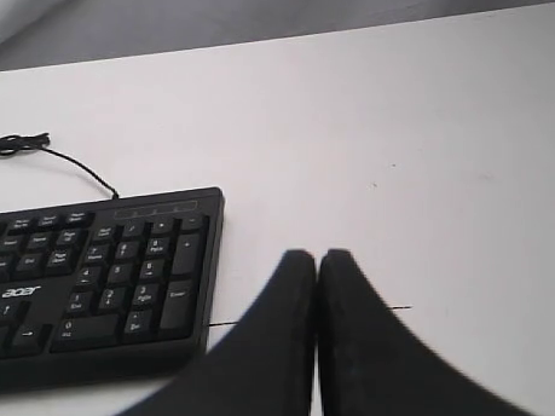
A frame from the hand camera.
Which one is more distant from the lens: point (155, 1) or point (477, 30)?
point (155, 1)
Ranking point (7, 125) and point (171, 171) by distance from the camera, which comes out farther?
point (7, 125)
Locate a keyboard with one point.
(67, 284)
